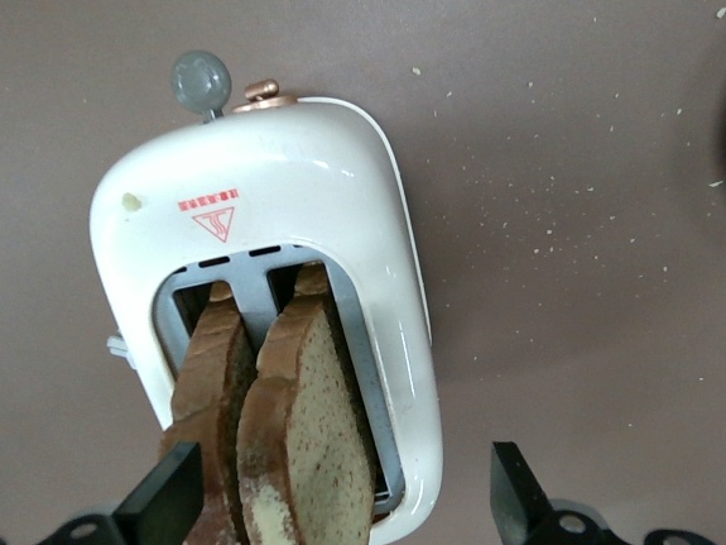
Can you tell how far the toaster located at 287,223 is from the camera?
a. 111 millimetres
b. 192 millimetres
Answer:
b.
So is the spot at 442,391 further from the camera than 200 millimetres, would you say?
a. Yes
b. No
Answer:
a.
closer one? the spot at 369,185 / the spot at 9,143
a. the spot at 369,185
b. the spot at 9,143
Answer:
a.
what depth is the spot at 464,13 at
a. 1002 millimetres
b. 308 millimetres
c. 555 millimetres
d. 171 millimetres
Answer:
b.
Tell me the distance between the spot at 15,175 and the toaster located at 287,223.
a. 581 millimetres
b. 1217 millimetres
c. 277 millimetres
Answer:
c.
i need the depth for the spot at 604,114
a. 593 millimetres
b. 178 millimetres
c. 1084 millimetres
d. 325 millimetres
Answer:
d.
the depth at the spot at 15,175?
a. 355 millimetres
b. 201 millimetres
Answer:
a.
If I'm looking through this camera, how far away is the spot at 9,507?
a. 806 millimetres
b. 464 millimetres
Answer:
b.
